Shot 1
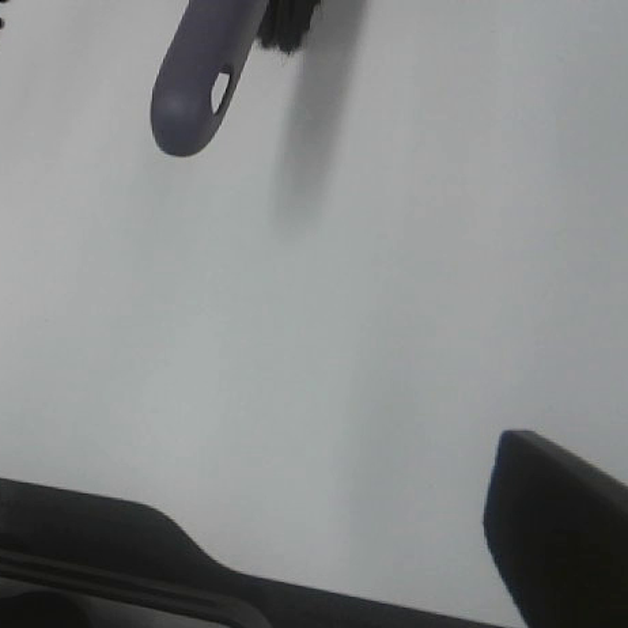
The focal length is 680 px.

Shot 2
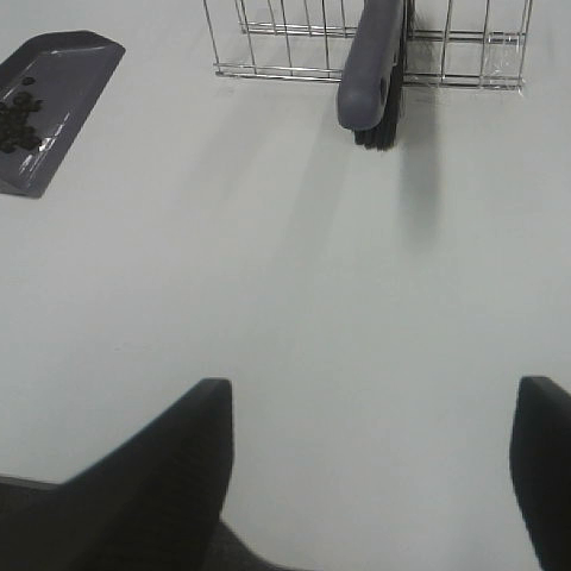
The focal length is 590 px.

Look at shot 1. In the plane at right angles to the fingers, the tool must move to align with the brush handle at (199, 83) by 0.4 centimeters left and 5.7 centimeters up.
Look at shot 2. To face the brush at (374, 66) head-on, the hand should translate 0.7 centimeters right and 5.6 centimeters up.
